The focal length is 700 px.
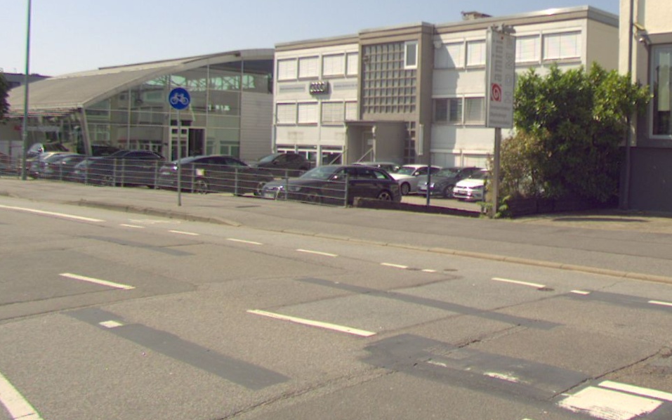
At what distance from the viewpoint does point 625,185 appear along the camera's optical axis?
16879 millimetres

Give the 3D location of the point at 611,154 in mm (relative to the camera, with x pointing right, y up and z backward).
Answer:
(6919, 1324, -16747)

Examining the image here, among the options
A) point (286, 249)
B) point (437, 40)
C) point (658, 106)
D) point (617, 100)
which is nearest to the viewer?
point (286, 249)

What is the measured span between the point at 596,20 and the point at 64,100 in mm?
38102

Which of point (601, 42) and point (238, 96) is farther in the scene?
point (238, 96)

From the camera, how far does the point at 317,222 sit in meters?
15.8

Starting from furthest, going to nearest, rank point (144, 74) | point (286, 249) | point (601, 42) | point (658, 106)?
point (144, 74), point (601, 42), point (658, 106), point (286, 249)

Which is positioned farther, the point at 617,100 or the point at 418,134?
the point at 418,134

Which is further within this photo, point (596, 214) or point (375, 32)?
point (375, 32)

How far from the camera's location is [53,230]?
1440 centimetres

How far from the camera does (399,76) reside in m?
40.1

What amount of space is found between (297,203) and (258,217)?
2256mm

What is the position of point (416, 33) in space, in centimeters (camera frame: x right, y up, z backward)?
(450, 965, -3874)

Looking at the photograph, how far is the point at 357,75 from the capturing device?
42.5 metres

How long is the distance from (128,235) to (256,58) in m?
47.4

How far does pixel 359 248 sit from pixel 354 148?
95.2 feet

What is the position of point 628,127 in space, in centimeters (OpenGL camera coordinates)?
(707, 189, -1604)

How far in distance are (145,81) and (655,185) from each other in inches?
1737

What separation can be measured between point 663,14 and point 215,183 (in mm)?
13835

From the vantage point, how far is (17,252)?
36.5 feet

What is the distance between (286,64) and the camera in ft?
163

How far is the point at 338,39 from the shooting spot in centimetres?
4532

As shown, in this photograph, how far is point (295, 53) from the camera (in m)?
48.9
